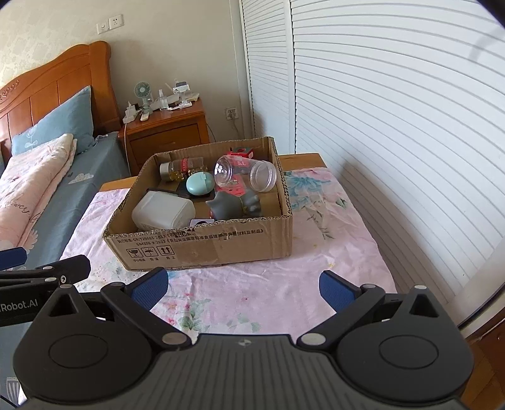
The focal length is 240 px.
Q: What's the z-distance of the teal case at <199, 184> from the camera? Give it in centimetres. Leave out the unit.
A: 40.1
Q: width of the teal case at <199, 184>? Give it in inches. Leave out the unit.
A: 2.0
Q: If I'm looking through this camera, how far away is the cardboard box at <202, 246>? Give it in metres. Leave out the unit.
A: 0.292
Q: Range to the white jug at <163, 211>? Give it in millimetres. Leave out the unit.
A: 337
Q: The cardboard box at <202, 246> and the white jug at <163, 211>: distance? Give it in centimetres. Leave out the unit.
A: 9.3
